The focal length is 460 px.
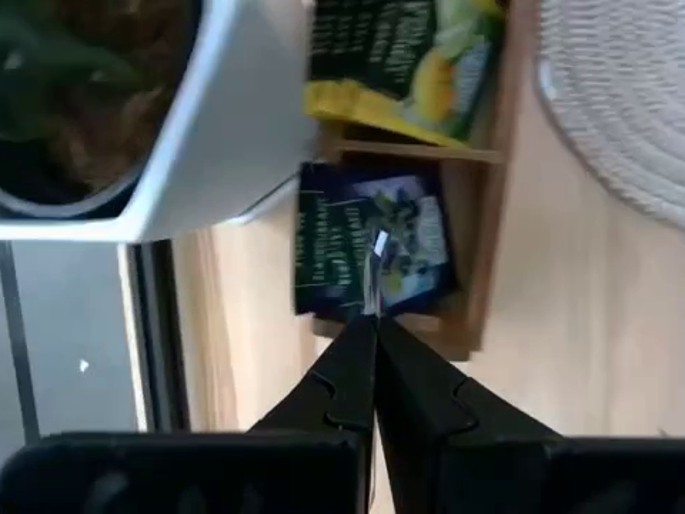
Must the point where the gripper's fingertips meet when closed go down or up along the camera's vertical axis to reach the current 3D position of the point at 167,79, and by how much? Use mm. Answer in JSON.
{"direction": "up", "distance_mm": 77}

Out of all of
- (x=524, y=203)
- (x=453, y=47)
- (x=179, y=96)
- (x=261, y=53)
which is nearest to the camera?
(x=179, y=96)

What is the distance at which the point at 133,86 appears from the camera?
0.479 feet

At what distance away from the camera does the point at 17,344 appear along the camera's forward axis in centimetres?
158.2

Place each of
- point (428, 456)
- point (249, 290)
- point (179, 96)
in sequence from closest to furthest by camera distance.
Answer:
point (428, 456)
point (179, 96)
point (249, 290)

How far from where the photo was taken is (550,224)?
0.736ft

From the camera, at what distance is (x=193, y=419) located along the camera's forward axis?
311 mm

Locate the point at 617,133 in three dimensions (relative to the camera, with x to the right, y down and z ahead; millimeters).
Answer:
(123, -55, 206)

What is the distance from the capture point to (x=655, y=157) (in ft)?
0.666

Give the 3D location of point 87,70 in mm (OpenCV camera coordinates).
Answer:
(-76, -56, 137)

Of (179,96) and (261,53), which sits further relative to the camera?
(261,53)

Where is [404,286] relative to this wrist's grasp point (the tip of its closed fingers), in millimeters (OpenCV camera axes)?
(18, -7, 95)

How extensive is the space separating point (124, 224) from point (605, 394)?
229mm

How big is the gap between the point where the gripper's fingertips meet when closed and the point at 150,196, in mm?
77

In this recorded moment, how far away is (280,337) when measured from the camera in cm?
28.1

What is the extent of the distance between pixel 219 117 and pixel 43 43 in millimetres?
51

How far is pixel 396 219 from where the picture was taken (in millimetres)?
204

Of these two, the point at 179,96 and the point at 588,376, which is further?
the point at 588,376

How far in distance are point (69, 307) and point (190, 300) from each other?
142.1 cm

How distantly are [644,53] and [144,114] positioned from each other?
205 millimetres

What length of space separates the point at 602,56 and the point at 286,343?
219 millimetres

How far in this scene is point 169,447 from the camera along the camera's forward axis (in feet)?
0.111

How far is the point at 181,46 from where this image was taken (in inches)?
5.74

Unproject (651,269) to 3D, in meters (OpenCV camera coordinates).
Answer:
(0.143, 0.006, 0.213)

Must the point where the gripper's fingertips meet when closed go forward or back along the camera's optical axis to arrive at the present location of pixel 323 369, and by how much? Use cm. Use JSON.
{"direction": "back", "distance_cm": 3.3}

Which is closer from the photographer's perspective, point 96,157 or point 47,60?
point 47,60

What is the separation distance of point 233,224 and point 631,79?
21.5 cm
